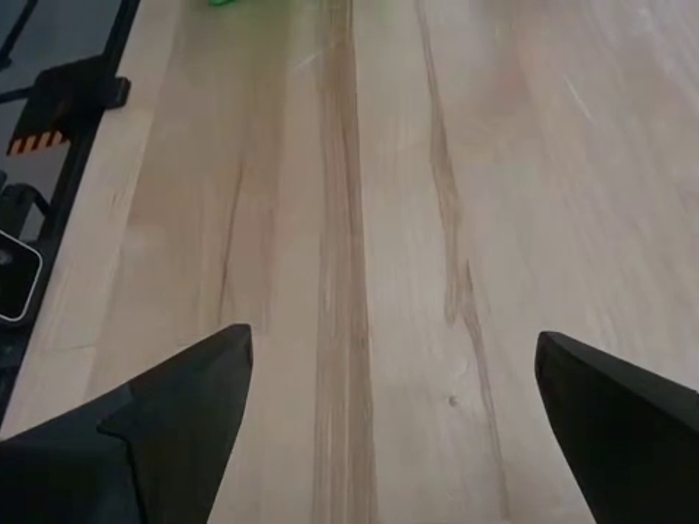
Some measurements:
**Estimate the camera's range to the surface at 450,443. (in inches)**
7.0 in

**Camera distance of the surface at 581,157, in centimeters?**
22.3 cm

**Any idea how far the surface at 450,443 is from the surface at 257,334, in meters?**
0.098 m

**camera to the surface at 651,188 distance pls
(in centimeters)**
20.7 cm

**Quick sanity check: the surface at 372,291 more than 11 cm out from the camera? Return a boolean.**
true

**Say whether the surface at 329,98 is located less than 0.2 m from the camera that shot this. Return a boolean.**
false

